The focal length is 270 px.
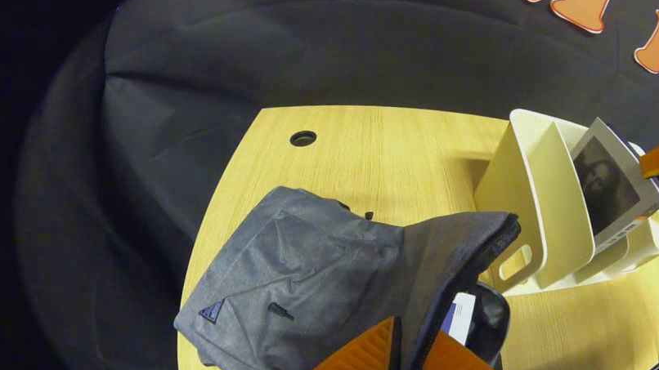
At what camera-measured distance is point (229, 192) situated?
488 mm

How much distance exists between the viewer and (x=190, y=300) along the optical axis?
298mm

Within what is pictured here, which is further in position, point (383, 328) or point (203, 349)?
point (203, 349)

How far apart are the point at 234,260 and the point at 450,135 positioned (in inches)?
20.55

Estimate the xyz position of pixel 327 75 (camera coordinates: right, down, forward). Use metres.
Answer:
(-0.020, -0.284, 0.557)

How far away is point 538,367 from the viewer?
188 millimetres

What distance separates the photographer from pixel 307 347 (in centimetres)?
25.3

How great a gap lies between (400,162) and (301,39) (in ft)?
1.220

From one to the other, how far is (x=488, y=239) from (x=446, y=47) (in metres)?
0.531

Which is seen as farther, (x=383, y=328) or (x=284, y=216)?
(x=284, y=216)

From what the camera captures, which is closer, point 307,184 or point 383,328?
point 383,328

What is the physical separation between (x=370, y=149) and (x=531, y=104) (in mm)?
455

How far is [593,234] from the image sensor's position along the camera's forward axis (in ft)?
0.693

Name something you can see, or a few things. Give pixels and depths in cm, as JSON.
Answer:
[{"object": "schoolbag", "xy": [306, 288], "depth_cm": 30.9}, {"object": "wooden table", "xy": [378, 157], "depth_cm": 51.1}]

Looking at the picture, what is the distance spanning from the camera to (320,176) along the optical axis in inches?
19.24

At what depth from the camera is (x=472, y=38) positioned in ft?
1.337

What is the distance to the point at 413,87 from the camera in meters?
0.554

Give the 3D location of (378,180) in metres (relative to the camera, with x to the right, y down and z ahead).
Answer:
(0.089, -0.011, 0.469)
